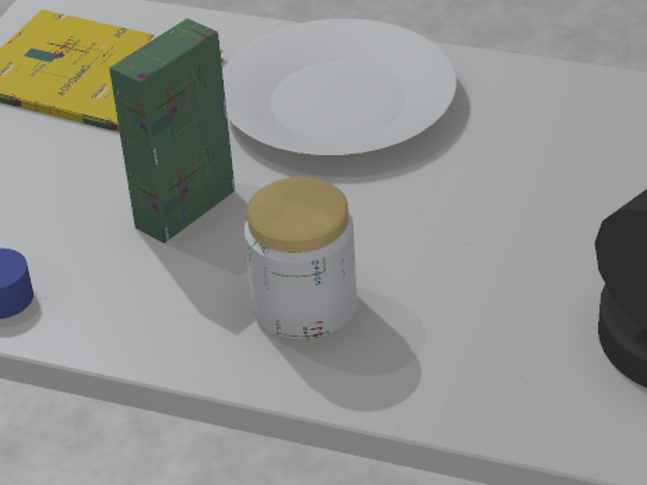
Prompt: Which object lies further away from the lens, the point at [260, 171] or the jar at [301, 257]?
Response: the point at [260, 171]

Prompt: Which object lies further away from the lens, the plate at [337, 87] or the point at [155, 329]?
Response: the plate at [337, 87]

Prompt: Which object lies further away from the lens, the box at [173, 129] or the point at [99, 90]?
Response: the point at [99, 90]

Prompt: Which object lies further away from the lens, the point at [90, 415] or the point at [231, 189]?
Response: the point at [90, 415]

Prompt: Does the gap between the lens and the point at [99, 52] exceed 300 centimetres? Answer yes or no.
Response: no

Prompt: depth of the point at [329, 154]
Response: ~143 centimetres

